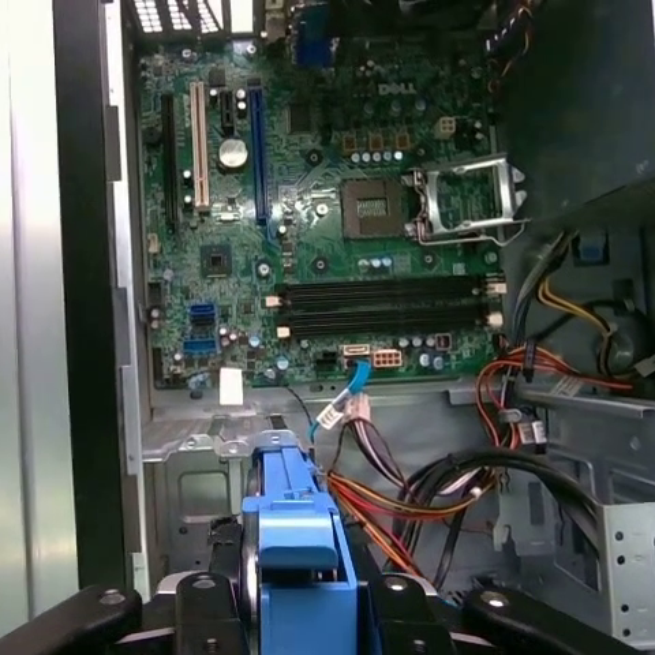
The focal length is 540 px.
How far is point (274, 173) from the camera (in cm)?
37.7
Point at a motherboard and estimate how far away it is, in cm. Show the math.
Location: (288, 272)
Endpoints: (315, 63), (327, 379)
Span in pixels = sqrt((327 - 315)**2 + (379 - 63)**2) = 316 px
True span ~ 22.3 cm
Depth = focal length * true span / span in pixels = 540 * 22.3 / 316 = 38.1 cm
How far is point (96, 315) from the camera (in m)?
0.216
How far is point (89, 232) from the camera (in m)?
0.217
